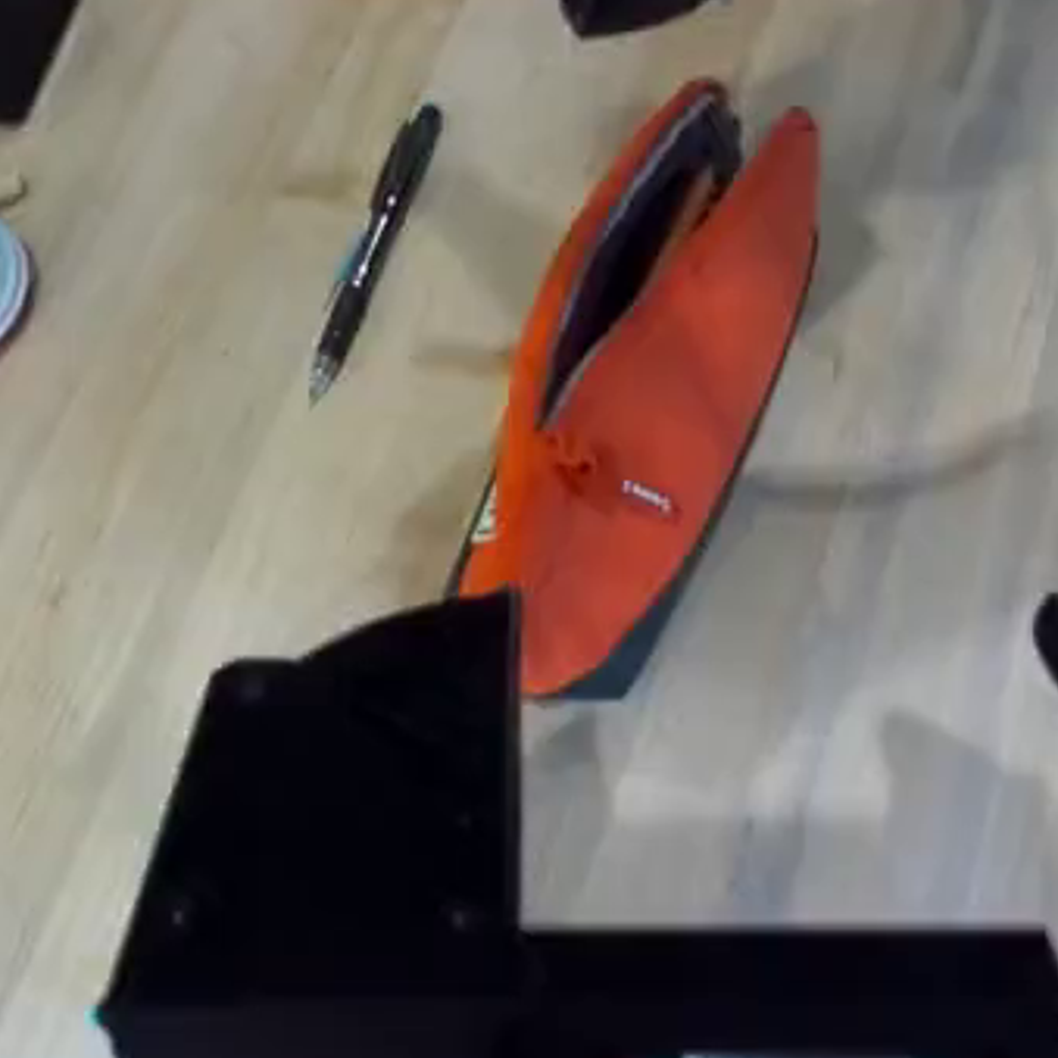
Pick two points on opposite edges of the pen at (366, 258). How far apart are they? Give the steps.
Actual size ≈ 14.2 cm
Edge pixels: (309, 395), (431, 105)
Size in the image = √((431 - 309)² + (395 - 105)²) = 315 px
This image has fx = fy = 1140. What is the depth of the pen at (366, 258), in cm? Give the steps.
Depth = focal length · actual size / size in the image = 1140 · 14.2 / 315 = 51.4 cm
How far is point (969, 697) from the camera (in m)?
0.401
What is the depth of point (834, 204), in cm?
47.0
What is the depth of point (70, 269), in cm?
51.0
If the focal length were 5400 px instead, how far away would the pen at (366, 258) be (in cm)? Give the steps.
Depth = focal length · actual size / size in the image = 5400 · 14.2 / 315 = 243.4 cm
